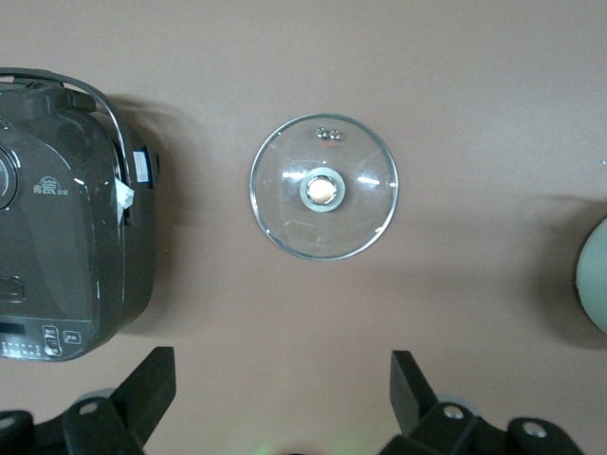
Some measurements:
Question: i need the depth for the spot at pixel (494, 47)
Answer: about 21.8in

Question: Determine the distance from the spot at pixel (448, 265) to the spot at pixel (494, 47).
Answer: about 13.6in

Question: How far from the camera would you say the spot at pixel (151, 49) is?
Answer: about 23.1in

Question: Tell me how far it is between the spot at pixel (34, 136) and the spot at pixel (486, 305).
Answer: about 27.2in

